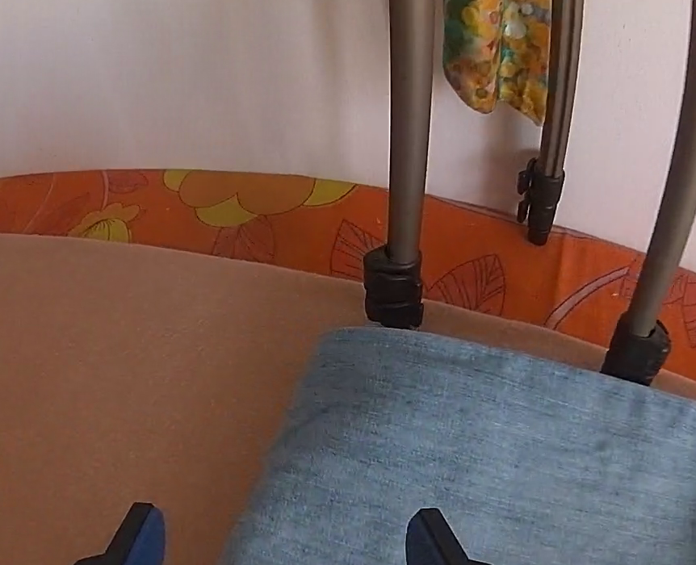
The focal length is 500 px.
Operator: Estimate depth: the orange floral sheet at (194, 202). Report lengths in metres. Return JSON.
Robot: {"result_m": 0.351}
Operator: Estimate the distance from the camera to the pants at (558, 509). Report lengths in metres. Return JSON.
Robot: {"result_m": 0.162}
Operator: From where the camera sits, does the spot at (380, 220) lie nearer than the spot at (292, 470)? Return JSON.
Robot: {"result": false}
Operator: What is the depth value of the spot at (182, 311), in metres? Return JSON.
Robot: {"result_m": 0.249}
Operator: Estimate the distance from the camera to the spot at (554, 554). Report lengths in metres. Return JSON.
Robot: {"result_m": 0.151}
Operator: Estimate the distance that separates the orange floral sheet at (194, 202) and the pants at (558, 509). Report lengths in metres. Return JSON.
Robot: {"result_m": 0.305}
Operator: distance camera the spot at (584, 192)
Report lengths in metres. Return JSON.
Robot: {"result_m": 0.271}
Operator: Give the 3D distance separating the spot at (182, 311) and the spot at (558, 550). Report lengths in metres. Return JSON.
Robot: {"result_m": 0.209}
